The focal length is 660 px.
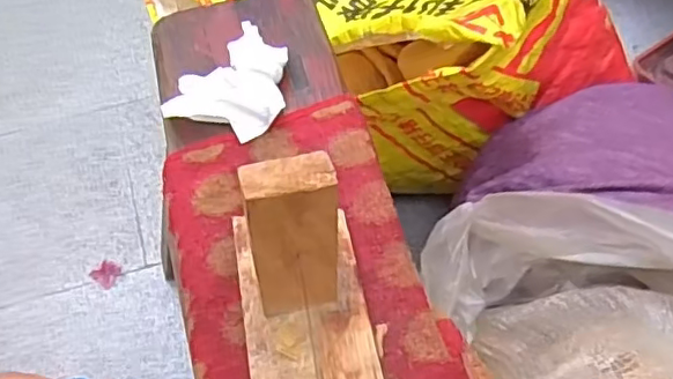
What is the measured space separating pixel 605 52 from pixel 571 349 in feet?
1.64

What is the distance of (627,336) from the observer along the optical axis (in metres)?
0.41

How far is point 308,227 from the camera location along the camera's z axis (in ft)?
1.05

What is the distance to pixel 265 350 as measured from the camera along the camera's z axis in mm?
377

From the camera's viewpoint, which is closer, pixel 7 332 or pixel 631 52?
pixel 7 332

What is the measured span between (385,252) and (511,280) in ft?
0.48

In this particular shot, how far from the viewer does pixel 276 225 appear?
311 millimetres

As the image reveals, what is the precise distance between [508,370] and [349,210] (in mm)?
170

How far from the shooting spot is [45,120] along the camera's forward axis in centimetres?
102.3

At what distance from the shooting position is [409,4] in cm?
68.7

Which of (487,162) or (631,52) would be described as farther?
(631,52)

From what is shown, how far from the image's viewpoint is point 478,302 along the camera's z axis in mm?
486

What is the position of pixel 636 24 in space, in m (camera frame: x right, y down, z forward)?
(0.497, -0.279, 1.167)

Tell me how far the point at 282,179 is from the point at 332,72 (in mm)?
227

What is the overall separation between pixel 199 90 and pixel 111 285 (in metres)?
0.50

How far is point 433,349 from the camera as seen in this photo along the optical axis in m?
0.40

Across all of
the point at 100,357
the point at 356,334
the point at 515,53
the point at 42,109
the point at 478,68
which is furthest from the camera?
the point at 42,109

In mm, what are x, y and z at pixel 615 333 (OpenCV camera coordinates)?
(160, 82, 418)

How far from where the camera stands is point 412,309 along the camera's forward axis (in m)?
0.41

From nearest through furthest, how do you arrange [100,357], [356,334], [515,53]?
[356,334], [515,53], [100,357]

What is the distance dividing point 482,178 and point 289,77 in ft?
0.76

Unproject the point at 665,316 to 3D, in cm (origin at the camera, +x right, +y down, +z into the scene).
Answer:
(19.6, 7.5, 43.7)

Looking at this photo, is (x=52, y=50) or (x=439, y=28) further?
(x=52, y=50)
